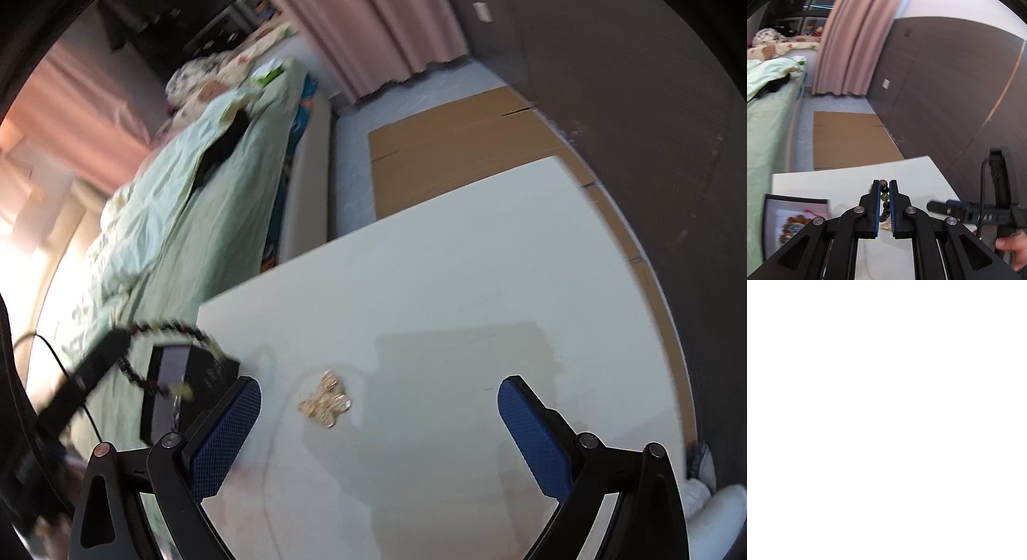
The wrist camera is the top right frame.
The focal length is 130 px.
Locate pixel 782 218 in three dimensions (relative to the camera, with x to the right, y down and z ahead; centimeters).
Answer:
(-17.8, 13.0, 14.2)

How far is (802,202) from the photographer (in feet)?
0.489

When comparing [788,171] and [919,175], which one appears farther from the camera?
[788,171]

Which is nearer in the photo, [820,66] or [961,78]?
[961,78]

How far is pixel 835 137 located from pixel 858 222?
101.6 cm

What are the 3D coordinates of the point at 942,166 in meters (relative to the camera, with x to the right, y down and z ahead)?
(0.349, 0.164, 0.765)

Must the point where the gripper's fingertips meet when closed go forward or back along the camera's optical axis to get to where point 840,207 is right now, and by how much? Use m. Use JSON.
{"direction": "forward", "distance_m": 0.084}

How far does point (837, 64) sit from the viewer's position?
1219 millimetres

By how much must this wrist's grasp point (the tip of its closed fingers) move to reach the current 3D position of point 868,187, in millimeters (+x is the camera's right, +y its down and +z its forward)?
(-38, 57, 142)

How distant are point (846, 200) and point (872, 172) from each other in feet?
0.318

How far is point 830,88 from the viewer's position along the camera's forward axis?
1.398 m

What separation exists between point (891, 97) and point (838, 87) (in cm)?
69.0

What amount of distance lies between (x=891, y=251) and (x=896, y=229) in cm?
18.8

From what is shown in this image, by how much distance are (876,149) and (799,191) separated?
2.815 feet

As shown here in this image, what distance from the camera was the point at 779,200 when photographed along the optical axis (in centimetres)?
13.2

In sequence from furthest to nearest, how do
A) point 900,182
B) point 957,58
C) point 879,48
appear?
point 879,48 > point 957,58 > point 900,182

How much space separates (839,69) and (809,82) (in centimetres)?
38.9

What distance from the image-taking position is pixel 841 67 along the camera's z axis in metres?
1.255

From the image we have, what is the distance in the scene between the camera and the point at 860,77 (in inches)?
57.63

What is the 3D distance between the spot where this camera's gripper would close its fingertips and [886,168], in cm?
20.5

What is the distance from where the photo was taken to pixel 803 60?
825 mm

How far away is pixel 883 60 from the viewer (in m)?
1.349

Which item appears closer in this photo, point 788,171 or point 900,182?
point 900,182

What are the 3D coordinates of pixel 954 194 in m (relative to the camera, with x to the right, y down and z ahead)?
(0.202, 0.158, 0.334)

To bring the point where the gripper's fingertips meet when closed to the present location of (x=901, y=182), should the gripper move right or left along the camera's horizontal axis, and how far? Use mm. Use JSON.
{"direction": "right", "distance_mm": 38}

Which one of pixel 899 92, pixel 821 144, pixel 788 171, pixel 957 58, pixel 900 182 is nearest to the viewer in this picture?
pixel 900 182

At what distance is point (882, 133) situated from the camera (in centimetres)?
125.7
